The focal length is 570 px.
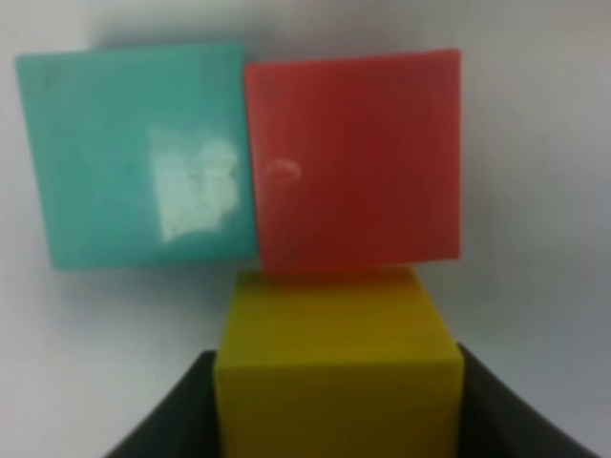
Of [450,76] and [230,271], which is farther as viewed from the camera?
[230,271]

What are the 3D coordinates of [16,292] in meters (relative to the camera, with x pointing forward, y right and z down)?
(0.151, -0.075, 0.016)

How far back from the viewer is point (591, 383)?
0.511 ft

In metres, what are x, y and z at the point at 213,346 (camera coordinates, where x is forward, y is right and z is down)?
(0.153, -0.024, 0.030)

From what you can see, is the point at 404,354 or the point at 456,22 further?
the point at 456,22

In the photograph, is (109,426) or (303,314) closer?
(303,314)

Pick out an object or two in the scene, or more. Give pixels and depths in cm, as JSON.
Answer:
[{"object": "loose teal block", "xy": [144, 153], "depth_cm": 10.9}, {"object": "red block", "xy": [353, 158], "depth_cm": 10.6}, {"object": "yellow block", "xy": [339, 367], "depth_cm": 9.6}]

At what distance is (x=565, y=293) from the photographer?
0.150m

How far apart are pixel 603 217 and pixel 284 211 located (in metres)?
0.087

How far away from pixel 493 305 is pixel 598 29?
71 mm

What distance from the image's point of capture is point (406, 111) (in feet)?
0.340

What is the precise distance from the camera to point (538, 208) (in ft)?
0.476

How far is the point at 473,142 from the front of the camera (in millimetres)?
142

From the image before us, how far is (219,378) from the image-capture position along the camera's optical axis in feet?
0.314

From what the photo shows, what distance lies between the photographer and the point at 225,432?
9.9cm

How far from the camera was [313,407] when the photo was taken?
98mm

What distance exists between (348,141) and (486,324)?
73mm

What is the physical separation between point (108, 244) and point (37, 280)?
0.049 metres
